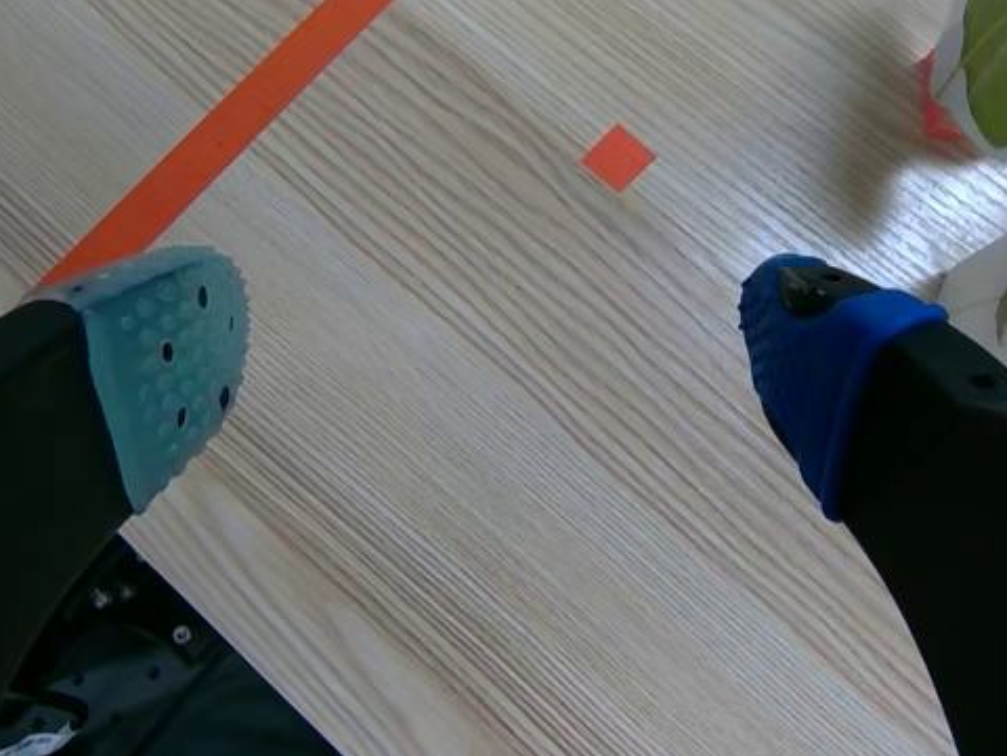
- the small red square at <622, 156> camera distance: 31cm
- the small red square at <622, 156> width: 2cm
